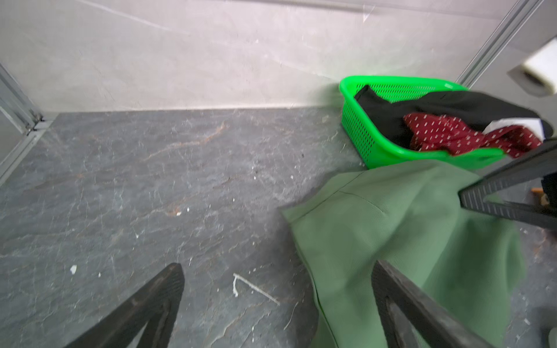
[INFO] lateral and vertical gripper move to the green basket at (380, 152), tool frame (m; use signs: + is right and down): [0.189, 0.055]
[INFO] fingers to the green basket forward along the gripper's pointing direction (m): 0.270
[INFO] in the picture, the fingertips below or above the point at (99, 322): above
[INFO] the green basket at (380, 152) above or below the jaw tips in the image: above
